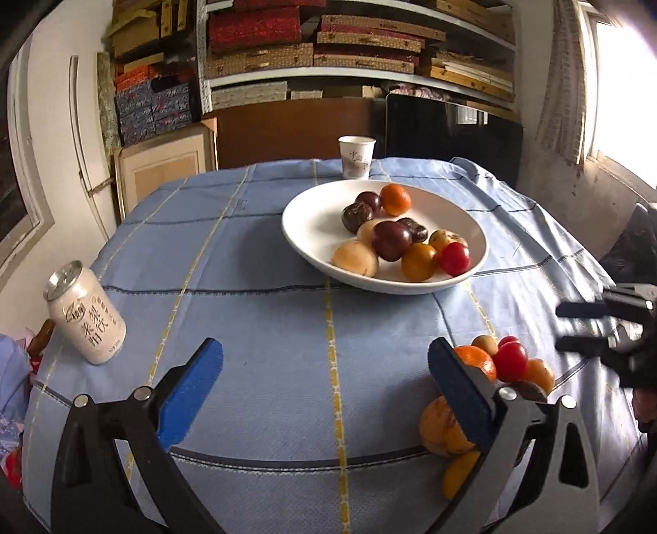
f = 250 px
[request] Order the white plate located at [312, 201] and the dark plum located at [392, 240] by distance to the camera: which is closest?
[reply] the dark plum
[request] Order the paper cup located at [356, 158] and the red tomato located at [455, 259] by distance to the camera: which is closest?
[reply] the red tomato
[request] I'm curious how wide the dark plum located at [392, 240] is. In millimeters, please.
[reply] about 39 millimeters
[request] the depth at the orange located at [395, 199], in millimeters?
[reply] about 331 millimeters
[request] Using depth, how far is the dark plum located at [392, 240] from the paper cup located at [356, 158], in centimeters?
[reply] about 28.9 centimeters
